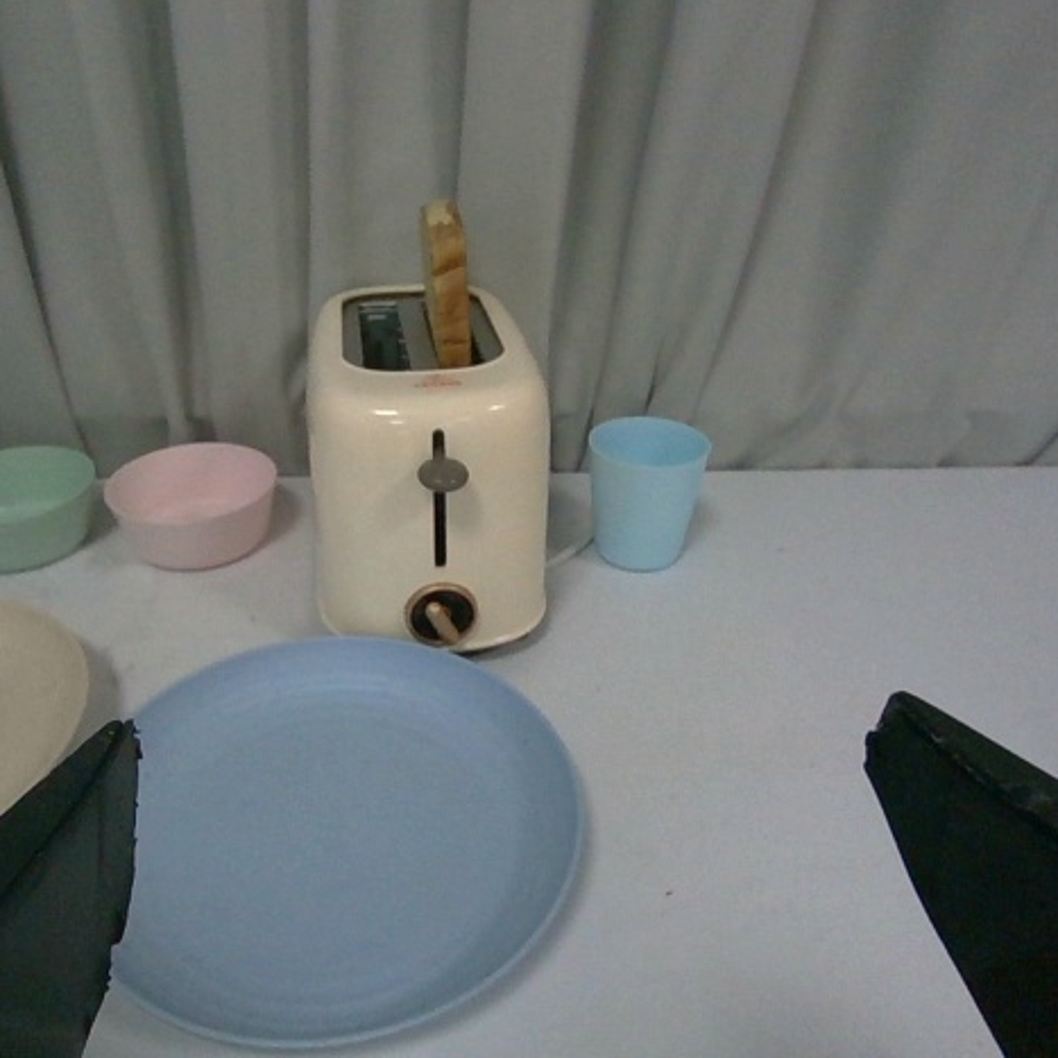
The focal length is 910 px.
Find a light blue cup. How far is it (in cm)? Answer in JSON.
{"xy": [662, 456], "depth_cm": 60.7}
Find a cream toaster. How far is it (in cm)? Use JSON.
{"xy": [427, 451], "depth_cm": 44.7}
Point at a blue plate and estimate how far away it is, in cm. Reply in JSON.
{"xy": [361, 821], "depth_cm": 41.8}
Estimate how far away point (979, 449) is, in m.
0.706
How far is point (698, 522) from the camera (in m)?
0.657
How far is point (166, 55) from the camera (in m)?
0.550
